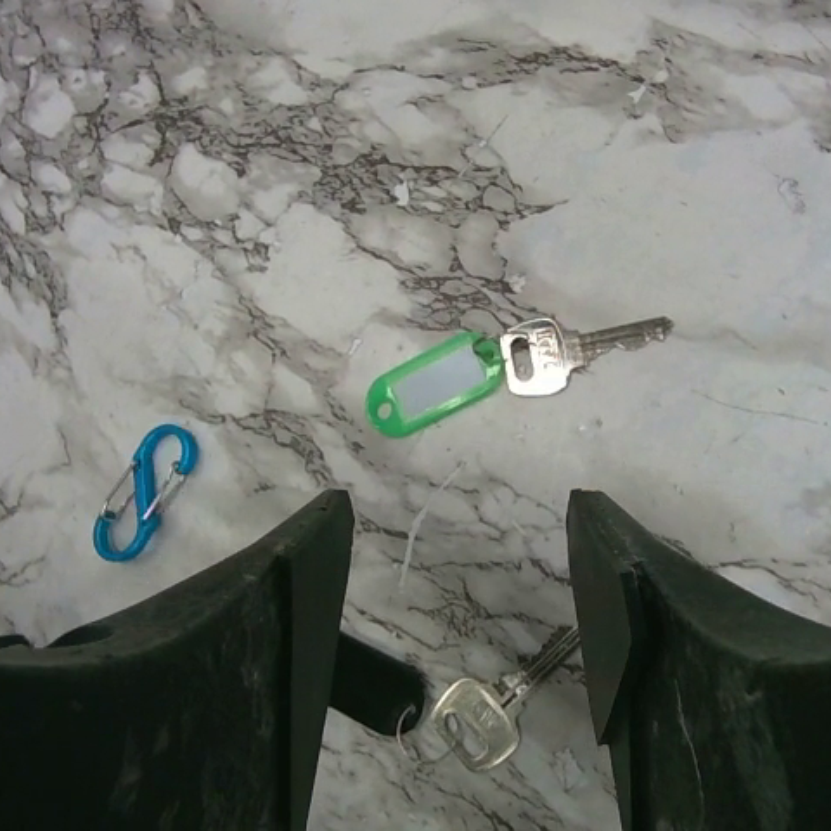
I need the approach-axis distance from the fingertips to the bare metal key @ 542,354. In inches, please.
Around 2.8 inches to go.

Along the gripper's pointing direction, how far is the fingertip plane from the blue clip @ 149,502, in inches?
2.0 inches or so.

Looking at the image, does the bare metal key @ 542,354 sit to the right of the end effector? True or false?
true

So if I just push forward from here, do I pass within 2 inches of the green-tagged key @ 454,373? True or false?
true

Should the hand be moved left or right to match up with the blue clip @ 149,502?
Confirmed: left.

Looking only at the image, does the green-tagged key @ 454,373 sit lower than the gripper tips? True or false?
False.

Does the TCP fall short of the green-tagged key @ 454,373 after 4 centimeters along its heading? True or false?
true

